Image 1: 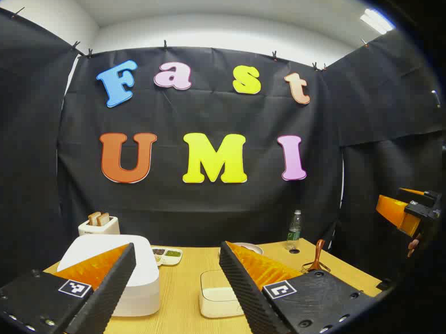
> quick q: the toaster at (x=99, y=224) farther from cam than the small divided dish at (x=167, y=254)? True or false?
false
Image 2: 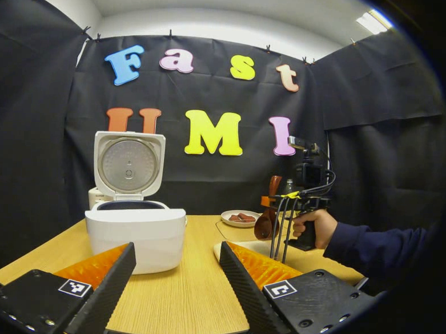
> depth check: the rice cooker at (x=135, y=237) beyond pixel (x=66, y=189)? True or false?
false
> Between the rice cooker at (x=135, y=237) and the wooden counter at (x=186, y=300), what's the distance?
18.6 centimeters
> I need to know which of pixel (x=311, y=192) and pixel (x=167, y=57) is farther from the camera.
pixel (x=167, y=57)
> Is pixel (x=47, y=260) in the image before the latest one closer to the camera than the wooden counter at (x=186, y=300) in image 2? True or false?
false
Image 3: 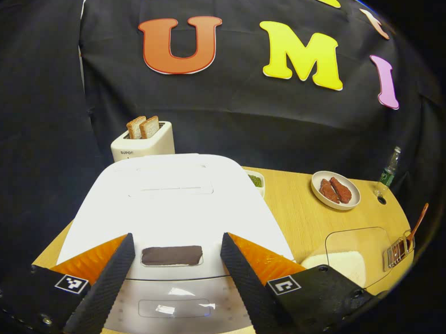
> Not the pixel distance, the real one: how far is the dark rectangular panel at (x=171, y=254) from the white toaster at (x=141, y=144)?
31.5 centimeters
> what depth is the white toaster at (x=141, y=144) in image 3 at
38.4 centimeters
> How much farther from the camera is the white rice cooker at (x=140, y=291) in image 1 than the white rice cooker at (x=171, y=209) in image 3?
3.6 centimeters
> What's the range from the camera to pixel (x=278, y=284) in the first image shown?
7.0 centimeters
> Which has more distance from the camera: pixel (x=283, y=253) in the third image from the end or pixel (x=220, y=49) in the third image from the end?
pixel (x=220, y=49) in the third image from the end
